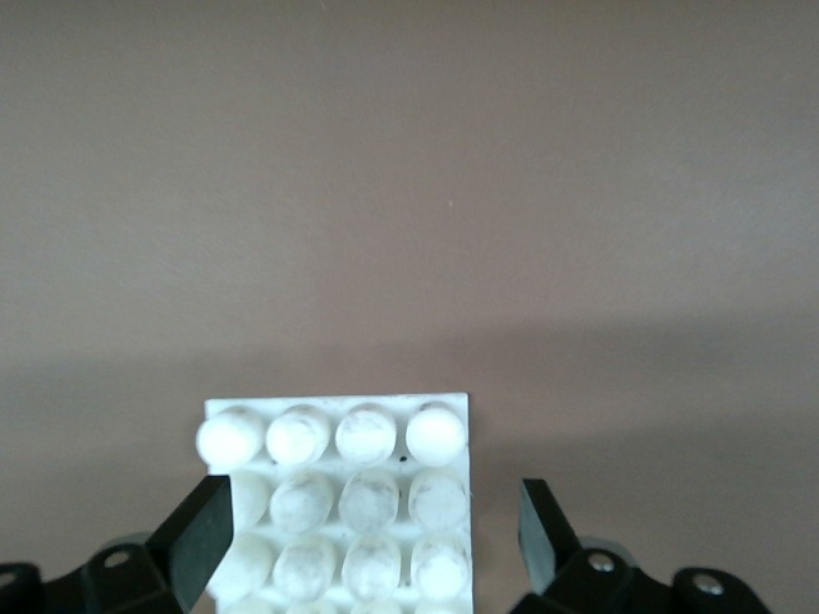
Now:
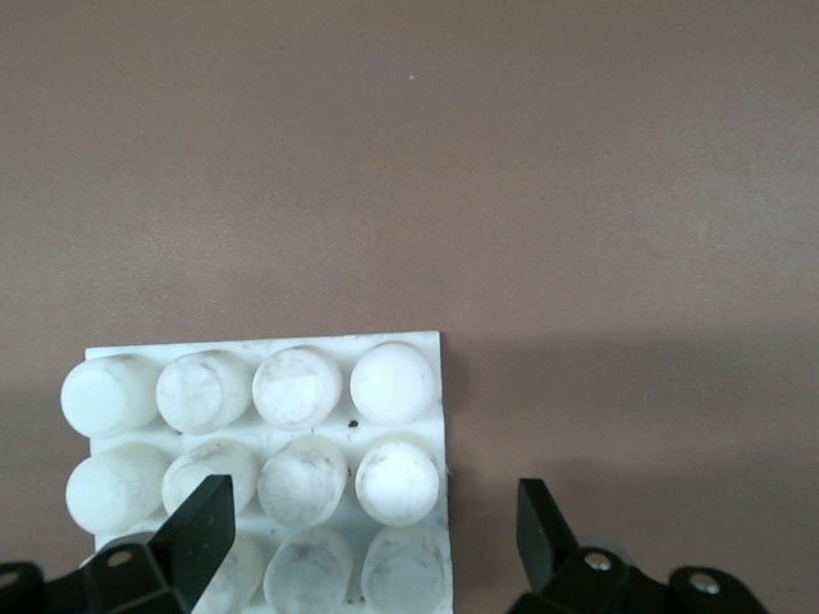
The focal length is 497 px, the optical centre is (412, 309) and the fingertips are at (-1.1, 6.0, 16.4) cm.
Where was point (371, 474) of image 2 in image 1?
[420, 499]
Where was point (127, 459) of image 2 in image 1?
[244, 485]
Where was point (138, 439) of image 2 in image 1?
[248, 468]
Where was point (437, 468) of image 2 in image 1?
[464, 494]
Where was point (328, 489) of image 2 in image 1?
[389, 509]
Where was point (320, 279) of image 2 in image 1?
[380, 352]
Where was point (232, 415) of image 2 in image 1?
[320, 455]
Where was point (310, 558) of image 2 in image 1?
[375, 556]
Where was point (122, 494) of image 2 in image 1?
[242, 510]
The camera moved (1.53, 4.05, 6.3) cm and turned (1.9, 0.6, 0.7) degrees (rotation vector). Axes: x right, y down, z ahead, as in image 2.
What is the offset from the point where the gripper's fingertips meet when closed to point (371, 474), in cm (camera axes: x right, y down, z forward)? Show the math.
Same point in image 1: (420, 499)
Lens distortion: small
Corrected for the turn = (420, 499) rotated by (-1.9, -0.6, -0.7) degrees = (417, 518)
Parallax in x = 417 - 371 = 46 px
Pixels from centre = 417 - 412 = 5 px
Depth = (focal length · move right - pixels from centre · move ahead) / parallax = (497 · 1.53 - 5 · 6.3) / 46 = (760.41 - 31.5) / 46 = 728.91 / 46 = 15.8 cm
Right of the camera = (x - centre x) · depth / focal length = (371 - 412) · 15.8 / 497 = -1.3 cm
Down from the camera = (y - centre y) · depth / focal length = (474 - 309) · 15.8 / 497 = 5.2 cm
Offset = (right, down, depth) - fingertips = (-1.3, 5.2, 15.8) - (-1.1, 6.0, 16.4) = (-0.2, -0.8, -0.6) cm
If I closed now, would that point be between the fingertips? yes
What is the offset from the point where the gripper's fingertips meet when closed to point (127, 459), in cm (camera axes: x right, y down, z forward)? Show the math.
Same point in image 1: (244, 485)
Lens distortion: small
Corrected for the turn = (244, 485) rotated by (-1.9, -0.6, -0.7) degrees = (238, 507)
Parallax in x = 238 - 127 = 111 px
Pixels from centre = 238 - 412 = -174 px
Depth = (focal length · move right - pixels from centre · move ahead) / parallax = (497 · 1.53 - (-174) · 6.3) / 111 = (760.41 - (-1096.2)) / 111 = 1856.61 / 111 = 16.7 cm
Right of the camera ≈ -9.7 cm
Down from the camera ≈ 5.2 cm
Offset = (right, down, depth) - fingertips = (-9.7, 5.2, 16.7) - (-1.1, 6.0, 16.4) = (-8.6, -0.8, 0.3) cm
If I closed now, would that point be between the fingertips? no
